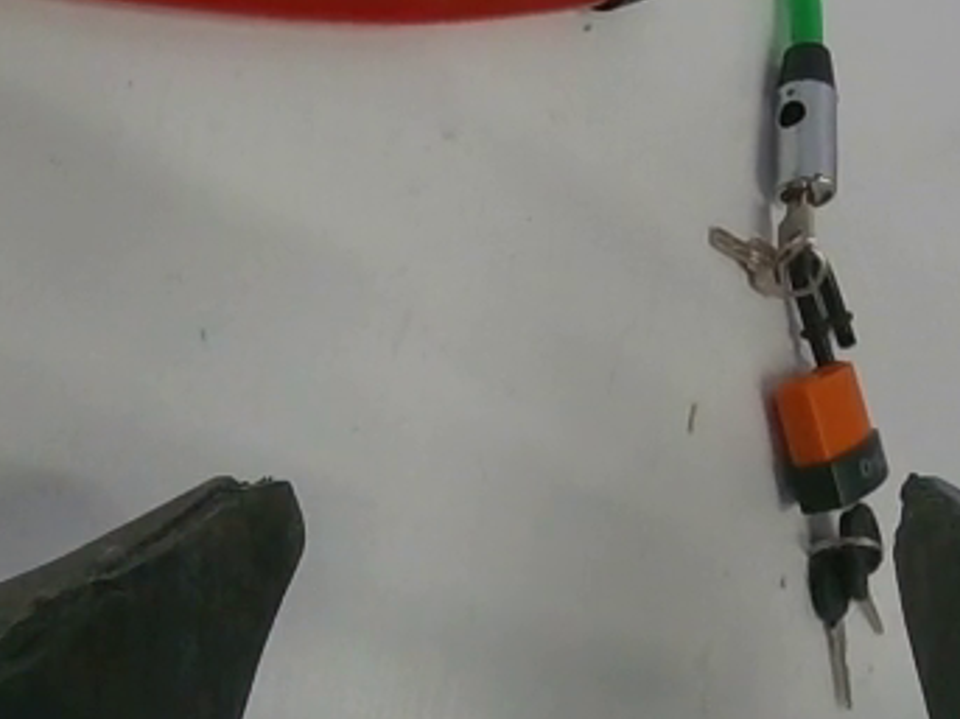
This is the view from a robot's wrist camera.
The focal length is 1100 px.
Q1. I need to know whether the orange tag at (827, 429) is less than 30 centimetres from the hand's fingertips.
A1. yes

